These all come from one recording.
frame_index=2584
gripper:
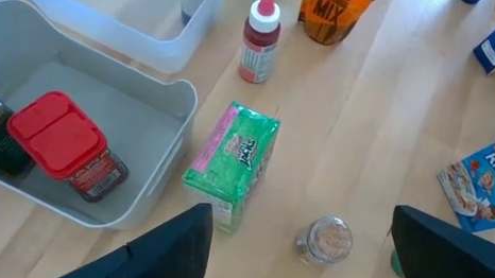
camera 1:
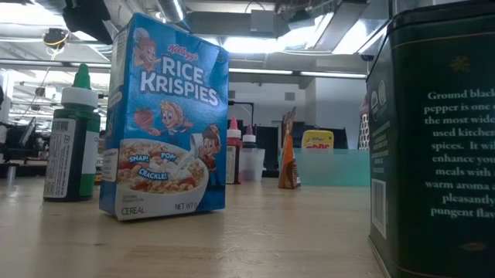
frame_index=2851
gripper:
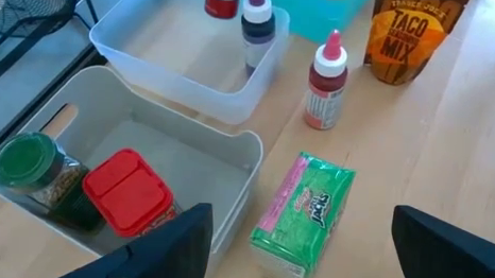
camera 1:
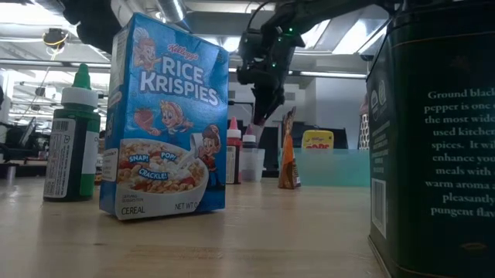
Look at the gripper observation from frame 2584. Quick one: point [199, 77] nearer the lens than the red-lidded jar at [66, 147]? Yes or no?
no

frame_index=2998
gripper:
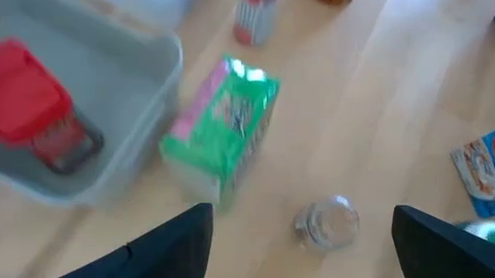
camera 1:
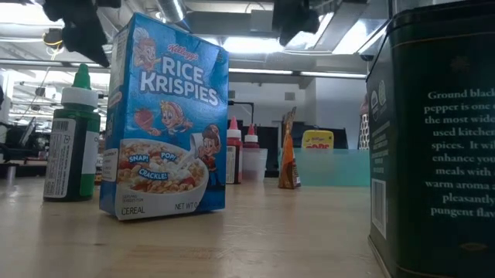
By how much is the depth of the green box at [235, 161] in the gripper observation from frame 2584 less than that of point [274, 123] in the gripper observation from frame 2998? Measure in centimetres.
10.1 cm

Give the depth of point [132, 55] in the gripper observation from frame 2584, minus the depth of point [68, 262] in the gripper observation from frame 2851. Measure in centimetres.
6.8 cm

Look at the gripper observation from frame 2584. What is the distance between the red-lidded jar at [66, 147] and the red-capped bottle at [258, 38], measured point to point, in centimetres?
around 18.8 cm

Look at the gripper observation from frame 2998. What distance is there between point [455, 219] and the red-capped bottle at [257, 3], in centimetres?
around 27.2 cm

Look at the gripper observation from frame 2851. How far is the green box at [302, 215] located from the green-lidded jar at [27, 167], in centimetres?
around 19.0 cm

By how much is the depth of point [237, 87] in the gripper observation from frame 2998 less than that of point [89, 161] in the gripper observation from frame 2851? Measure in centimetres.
17.4 cm

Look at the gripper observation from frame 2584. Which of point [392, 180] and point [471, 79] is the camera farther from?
point [471, 79]

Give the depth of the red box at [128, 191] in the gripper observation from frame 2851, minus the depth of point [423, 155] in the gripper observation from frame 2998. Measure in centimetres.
-7.7 cm

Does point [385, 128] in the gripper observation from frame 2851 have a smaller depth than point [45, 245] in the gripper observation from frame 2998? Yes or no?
no

